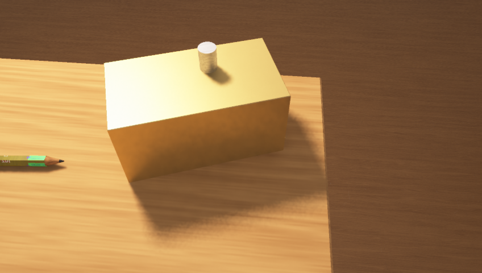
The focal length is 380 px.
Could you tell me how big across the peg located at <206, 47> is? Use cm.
about 1.5 centimetres
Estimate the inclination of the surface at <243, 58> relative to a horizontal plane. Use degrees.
about 0°
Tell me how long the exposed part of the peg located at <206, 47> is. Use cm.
about 2.1 centimetres
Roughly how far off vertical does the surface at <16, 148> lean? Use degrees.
about 90°
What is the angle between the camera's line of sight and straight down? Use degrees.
about 40°
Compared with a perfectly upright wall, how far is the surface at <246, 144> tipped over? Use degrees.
about 0°
